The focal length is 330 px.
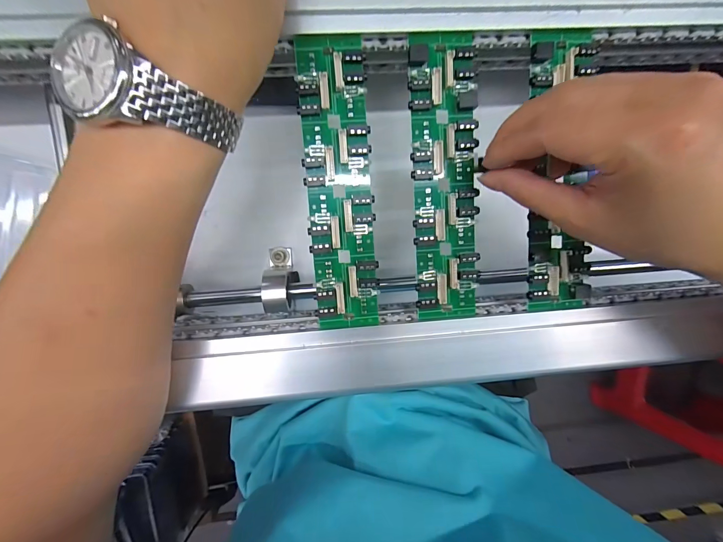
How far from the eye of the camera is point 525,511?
10.38 inches

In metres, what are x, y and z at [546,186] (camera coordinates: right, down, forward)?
(0.102, -0.046, 0.181)

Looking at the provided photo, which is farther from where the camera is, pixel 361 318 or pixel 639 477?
pixel 639 477

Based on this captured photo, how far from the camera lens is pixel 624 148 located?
0.437 feet

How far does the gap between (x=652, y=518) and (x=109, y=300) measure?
1.738 meters

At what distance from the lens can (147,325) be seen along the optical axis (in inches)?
6.76

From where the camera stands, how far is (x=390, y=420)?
1.082ft

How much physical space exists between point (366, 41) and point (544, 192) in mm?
145

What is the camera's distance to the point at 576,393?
3.546ft

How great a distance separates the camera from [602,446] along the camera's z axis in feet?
3.556

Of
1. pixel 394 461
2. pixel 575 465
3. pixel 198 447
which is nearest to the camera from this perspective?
pixel 394 461

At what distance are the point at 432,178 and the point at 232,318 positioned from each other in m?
0.182

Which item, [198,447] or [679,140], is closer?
[679,140]

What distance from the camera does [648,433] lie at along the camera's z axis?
1048mm

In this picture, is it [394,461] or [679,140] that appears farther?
[394,461]

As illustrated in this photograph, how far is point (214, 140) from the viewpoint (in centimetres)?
15.3

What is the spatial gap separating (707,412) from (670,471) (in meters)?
0.233

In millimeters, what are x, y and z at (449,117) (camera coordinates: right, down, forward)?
(58, -102, 216)

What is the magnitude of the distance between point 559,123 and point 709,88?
0.050 meters

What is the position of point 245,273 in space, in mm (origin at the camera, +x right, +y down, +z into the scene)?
(-116, 2, 327)

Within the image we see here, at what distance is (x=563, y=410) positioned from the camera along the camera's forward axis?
3.583 ft

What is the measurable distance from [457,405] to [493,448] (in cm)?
5.0

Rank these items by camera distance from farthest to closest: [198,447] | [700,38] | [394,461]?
1. [198,447]
2. [394,461]
3. [700,38]
